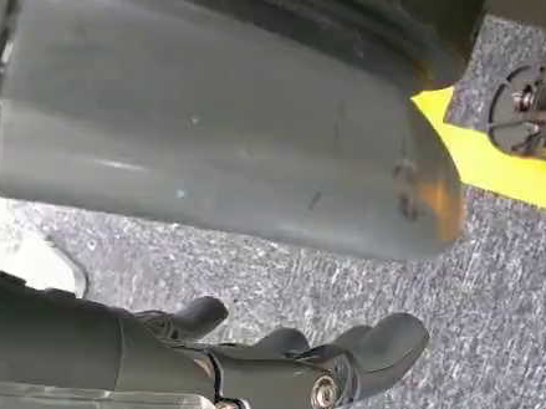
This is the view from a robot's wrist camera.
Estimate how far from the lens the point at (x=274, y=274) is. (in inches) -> 31.1 inches from the camera.
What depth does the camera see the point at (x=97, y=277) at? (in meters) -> 1.094 meters or so.
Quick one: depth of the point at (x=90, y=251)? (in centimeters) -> About 112.2 centimeters from the camera.
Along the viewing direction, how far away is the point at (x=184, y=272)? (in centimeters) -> Somewhere near 92.1 centimeters.
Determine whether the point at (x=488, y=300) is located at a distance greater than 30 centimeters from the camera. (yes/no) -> Yes.
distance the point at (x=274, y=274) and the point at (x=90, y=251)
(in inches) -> About 19.9 inches apart.
